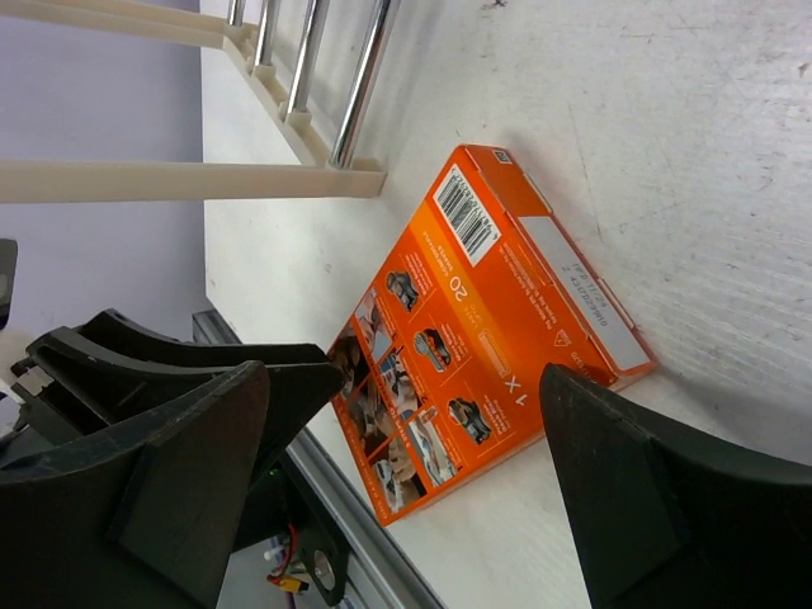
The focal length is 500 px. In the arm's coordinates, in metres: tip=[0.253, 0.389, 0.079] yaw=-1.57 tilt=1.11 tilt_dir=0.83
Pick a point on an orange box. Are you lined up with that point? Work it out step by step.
Orange box: pixel (484, 294)
Where the gripper would land if it went straight down: (501, 341)
Error right in the picture: about -0.010 m
Error up in the picture: about 0.015 m
Picture right, in the arm's axes = (cos(yaw), sin(yaw)) = (cos(-1.57), sin(-1.57)) = (0.001, -1.000)
Picture up, in the arm's axes = (-sin(yaw), cos(yaw)) = (1.000, 0.001)
Move = error right * picture right + error up * picture up = -0.010 * (0.001, -1.000) + 0.015 * (1.000, 0.001) = (0.015, 0.010) m
Target = tip + move = (0.253, 0.389) + (0.015, 0.010) = (0.268, 0.399) m
Distance to move = sqrt(0.015^2 + 0.010^2) = 0.018 m
Lined up (within 0.02 m)? 0.018 < 0.02, so yes
